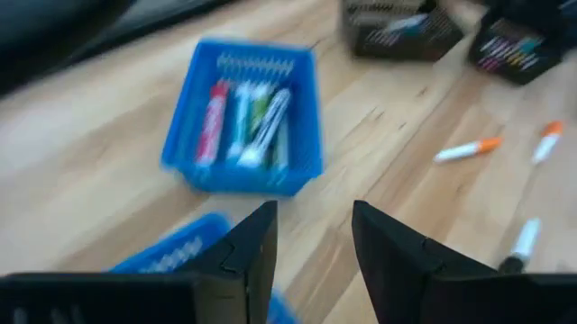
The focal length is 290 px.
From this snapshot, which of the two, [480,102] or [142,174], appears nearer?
[142,174]

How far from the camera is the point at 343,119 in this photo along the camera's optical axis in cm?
32.4

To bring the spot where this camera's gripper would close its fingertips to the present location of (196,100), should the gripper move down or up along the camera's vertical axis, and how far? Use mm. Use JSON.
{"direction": "up", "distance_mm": 77}

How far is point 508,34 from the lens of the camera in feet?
1.552

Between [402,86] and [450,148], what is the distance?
0.337 feet

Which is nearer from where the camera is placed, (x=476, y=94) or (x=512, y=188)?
(x=512, y=188)

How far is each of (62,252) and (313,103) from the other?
221 mm

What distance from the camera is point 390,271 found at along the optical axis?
75 millimetres

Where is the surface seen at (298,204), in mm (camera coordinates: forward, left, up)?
(256, -7, -35)

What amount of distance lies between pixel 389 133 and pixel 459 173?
0.082 m

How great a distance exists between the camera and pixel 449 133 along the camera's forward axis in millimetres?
333

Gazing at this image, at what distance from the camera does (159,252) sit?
166 millimetres

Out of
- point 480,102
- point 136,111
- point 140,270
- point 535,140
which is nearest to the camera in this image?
point 140,270

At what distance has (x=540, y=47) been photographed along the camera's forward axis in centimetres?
44.2

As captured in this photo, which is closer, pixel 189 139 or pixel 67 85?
pixel 189 139

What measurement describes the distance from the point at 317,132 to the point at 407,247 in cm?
16.5

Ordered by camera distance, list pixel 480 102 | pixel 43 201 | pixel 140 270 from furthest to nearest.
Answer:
pixel 480 102, pixel 43 201, pixel 140 270

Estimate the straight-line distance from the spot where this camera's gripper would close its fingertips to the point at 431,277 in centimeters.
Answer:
5.5

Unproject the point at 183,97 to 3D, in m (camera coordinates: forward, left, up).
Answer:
(0.233, 0.086, 0.054)

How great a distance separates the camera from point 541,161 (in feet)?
1.066

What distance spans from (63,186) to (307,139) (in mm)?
204

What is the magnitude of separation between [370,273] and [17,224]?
0.854 ft

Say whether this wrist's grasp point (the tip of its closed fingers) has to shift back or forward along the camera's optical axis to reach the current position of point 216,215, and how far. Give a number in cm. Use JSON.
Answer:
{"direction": "forward", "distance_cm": 7.0}

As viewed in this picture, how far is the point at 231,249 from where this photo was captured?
6.8 centimetres

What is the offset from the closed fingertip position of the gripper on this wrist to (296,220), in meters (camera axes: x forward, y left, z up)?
(0.137, 0.005, -0.028)

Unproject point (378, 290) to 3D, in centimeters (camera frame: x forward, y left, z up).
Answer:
(8.3, -2.5, -3.6)

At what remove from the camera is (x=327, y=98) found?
0.340 meters
